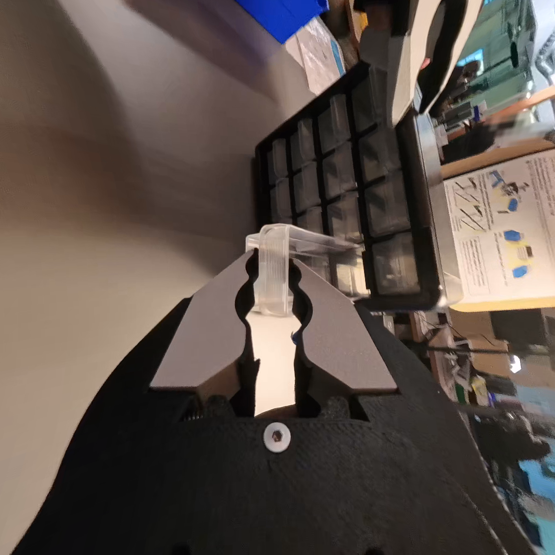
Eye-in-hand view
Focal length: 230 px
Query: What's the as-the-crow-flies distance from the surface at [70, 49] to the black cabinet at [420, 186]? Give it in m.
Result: About 0.338 m.
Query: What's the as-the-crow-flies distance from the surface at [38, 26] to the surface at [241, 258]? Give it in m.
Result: About 0.283 m.
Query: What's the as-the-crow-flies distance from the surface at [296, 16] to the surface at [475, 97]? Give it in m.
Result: About 6.430 m.
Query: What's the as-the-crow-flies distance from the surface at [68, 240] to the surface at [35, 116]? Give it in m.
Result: About 0.102 m.
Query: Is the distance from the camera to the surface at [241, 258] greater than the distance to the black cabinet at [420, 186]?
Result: No.
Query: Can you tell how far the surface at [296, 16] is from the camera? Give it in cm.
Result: About 43.0 cm.
